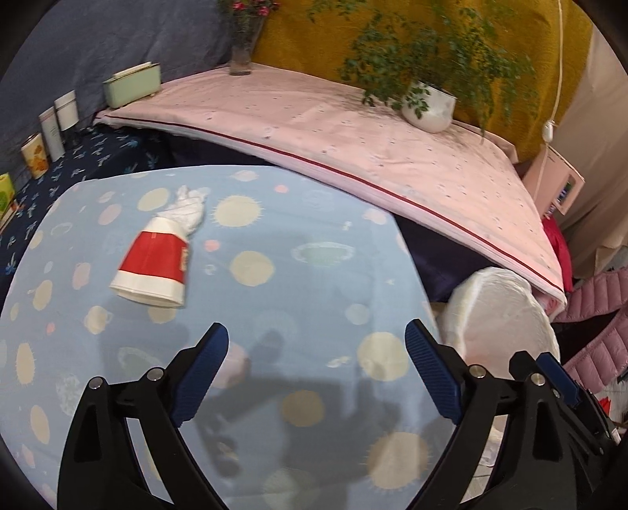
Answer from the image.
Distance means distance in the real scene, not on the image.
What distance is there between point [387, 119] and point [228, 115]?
Somewhere around 16.2 inches.
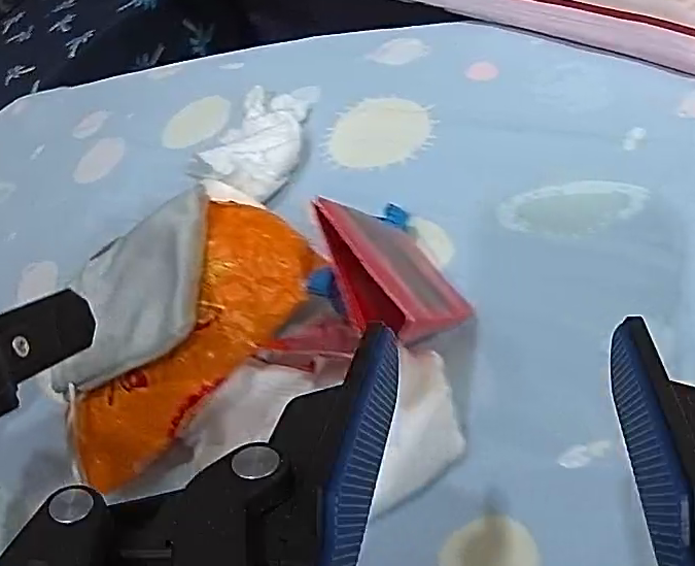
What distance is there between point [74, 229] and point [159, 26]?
Somewhere around 16.2 inches.
